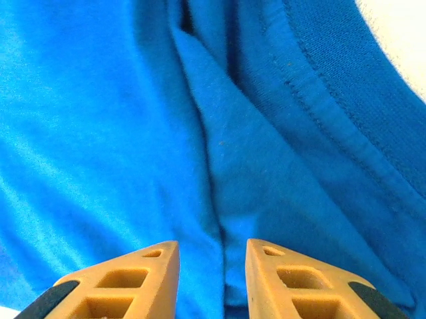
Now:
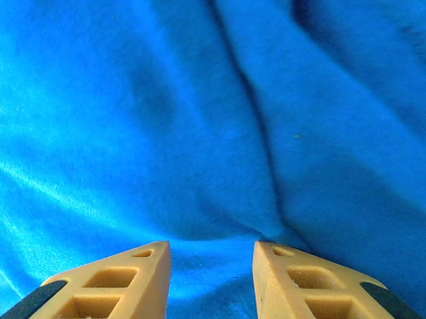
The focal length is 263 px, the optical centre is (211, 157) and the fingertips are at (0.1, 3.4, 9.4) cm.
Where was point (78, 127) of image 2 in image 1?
[76, 118]
